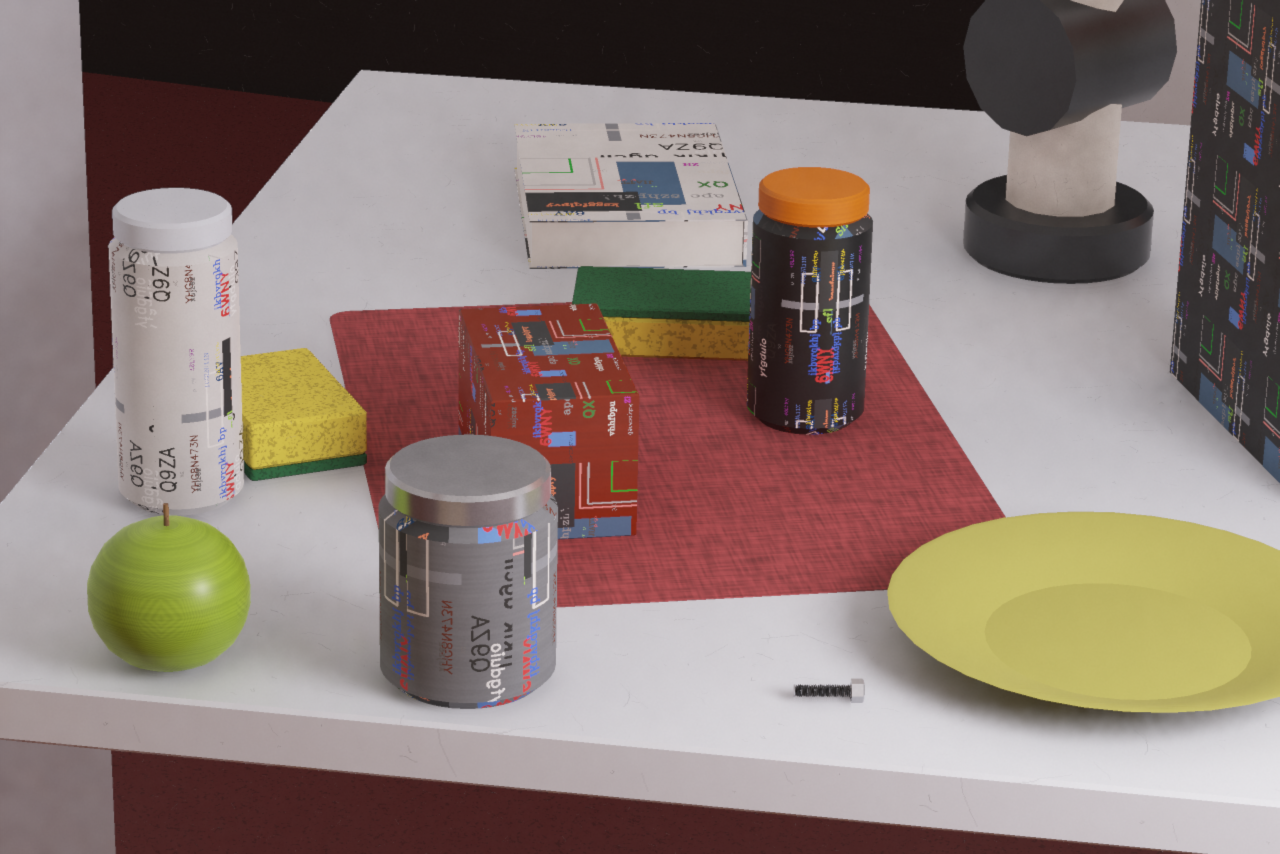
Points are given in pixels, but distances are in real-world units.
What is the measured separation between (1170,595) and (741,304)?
370 mm

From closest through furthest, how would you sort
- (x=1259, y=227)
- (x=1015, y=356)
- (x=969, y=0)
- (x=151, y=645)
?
(x=151, y=645), (x=1259, y=227), (x=1015, y=356), (x=969, y=0)

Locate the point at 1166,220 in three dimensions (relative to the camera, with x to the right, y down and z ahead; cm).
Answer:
(32.6, -12.8, 215.5)

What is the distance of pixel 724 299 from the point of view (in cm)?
192.3

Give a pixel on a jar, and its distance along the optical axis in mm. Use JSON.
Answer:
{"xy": [176, 350], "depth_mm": 1672}

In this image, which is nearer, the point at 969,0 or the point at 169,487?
the point at 169,487

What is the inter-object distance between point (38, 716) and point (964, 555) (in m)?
0.438

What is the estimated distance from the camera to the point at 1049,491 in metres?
1.761

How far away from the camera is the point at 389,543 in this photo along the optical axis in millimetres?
1509

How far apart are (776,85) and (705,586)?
3455 mm

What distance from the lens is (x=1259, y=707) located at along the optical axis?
1.543 m

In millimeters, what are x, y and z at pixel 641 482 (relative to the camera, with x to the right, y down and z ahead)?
(1, 28, 1759)

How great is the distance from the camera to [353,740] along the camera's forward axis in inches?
59.92

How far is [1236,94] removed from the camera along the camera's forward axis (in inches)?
70.67

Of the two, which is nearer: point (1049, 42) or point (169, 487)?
point (169, 487)

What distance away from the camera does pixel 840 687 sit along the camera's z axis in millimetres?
1537

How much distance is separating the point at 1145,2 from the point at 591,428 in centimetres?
54.1

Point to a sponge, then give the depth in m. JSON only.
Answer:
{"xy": [671, 310], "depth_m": 1.907}

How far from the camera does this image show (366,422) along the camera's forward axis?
1765mm
